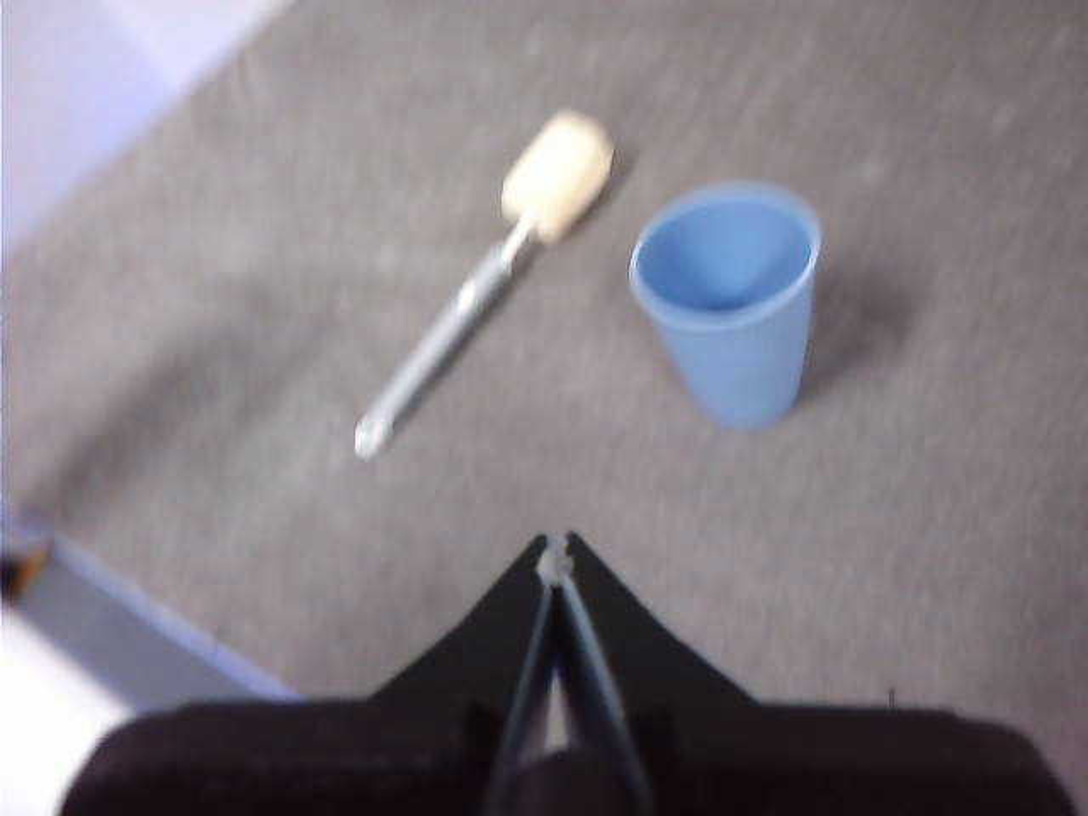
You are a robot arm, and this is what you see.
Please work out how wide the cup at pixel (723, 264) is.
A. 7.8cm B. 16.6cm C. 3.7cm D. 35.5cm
A. 7.8cm
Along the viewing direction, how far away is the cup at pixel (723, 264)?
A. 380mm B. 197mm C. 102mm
A. 380mm
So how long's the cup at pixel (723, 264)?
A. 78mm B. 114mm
B. 114mm
